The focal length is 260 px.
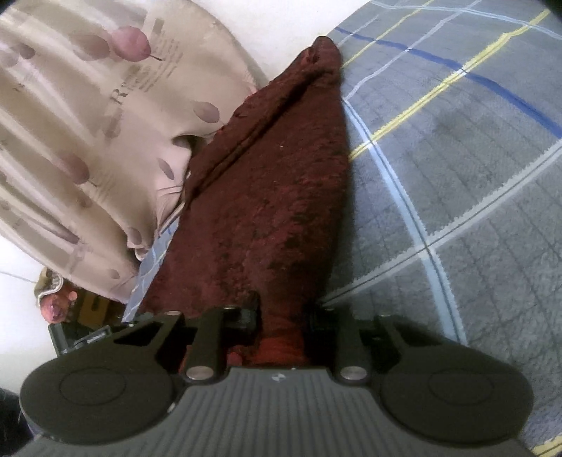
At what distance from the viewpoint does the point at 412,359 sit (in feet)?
0.188

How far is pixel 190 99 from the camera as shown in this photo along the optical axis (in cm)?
55.7

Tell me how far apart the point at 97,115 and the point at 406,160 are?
79.5 cm

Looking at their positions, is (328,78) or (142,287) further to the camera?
(142,287)

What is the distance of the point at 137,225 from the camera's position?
2.412 feet

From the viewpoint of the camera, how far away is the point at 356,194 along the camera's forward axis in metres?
0.169

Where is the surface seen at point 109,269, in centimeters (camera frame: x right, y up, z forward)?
(-89.0, -17.1, 120.7)

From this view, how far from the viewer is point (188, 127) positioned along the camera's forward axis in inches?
22.62

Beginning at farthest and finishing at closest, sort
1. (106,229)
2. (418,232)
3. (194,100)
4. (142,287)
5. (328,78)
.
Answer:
(106,229) → (142,287) → (194,100) → (328,78) → (418,232)

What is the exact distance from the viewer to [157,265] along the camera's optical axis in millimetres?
641

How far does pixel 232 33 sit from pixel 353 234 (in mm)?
545

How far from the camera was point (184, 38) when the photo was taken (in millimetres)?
428

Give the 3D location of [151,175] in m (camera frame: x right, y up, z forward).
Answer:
(-0.380, 0.194, 0.738)

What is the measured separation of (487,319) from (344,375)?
0.071 m

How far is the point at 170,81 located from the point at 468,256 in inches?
26.15

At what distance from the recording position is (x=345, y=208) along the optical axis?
16.2cm

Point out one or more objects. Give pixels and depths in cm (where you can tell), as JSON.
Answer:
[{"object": "beige leaf-print cloth", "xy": [88, 123], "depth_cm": 58.4}, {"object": "bed", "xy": [457, 176], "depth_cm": 11.1}, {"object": "garment", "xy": [274, 197]}]

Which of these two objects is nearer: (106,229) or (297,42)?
(297,42)
